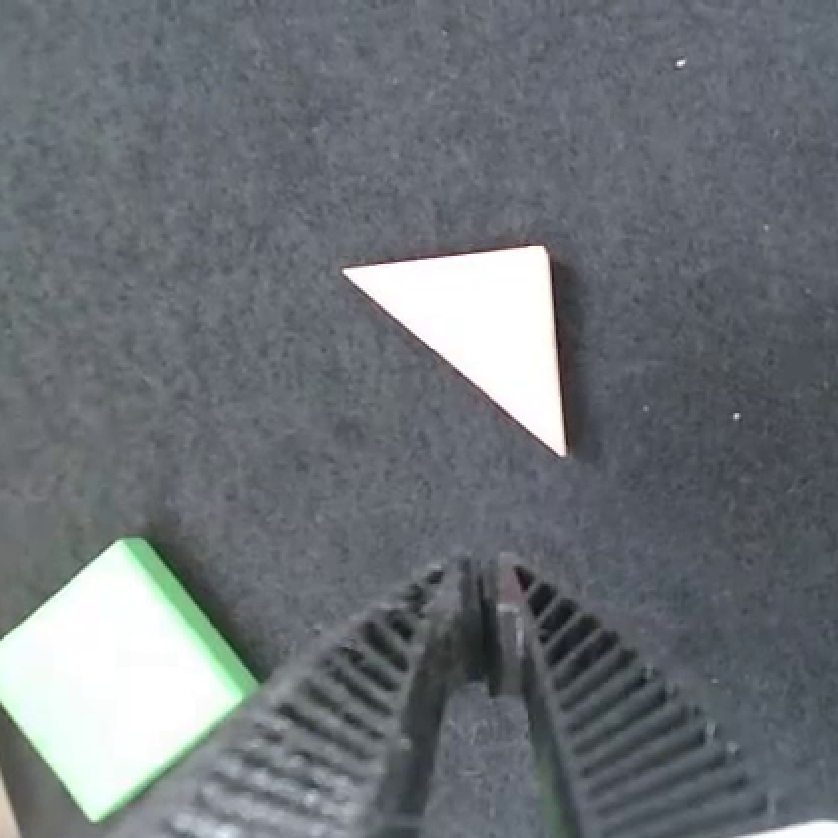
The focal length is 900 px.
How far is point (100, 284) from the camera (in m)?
0.168
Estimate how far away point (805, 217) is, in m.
0.159
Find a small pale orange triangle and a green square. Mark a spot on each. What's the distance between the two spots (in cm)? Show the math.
Small pale orange triangle: pixel (483, 328), depth ≈ 16.2 cm
Green square: pixel (114, 678), depth ≈ 15.8 cm
Gap in the image plane ≈ 8.9 cm
Depth gap = 16.2 − 15.8 = 0.4 cm
Total distance = √(gap in the image plane² + depth gap²) = √(8.9² + 0.4²) = 8.9 cm
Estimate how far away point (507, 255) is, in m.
0.161
